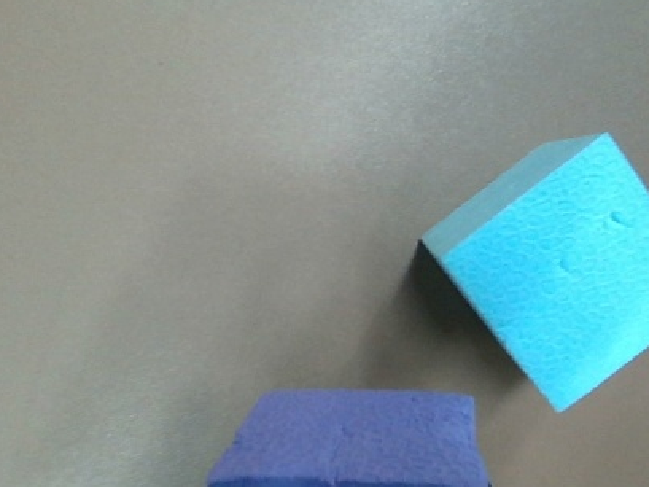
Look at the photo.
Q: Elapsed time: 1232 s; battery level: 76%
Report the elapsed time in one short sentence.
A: The elapsed time is 1232 s.
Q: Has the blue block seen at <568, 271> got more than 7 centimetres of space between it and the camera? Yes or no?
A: yes
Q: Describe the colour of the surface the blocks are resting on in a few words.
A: Dull brownish grey
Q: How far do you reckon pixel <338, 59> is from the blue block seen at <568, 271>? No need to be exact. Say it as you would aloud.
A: eleven centimetres
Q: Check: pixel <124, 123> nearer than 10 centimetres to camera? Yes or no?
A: no
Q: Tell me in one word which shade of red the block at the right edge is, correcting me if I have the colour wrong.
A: Cyan
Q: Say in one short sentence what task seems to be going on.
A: The robot seems to be handling or arranging foam blocks.
